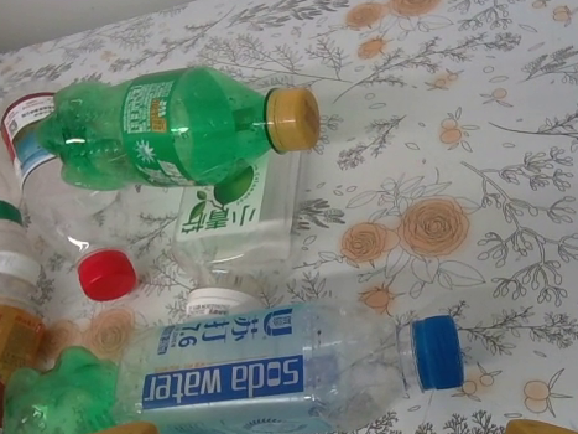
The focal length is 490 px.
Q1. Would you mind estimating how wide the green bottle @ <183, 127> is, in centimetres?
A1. 6 centimetres wide.

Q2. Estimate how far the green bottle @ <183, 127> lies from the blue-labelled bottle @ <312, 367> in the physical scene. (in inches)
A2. Roughly 5 inches.

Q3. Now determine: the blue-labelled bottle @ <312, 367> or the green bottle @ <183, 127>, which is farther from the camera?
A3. The green bottle, it's more distant.

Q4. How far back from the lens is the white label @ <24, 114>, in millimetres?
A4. The depth is 330 millimetres.

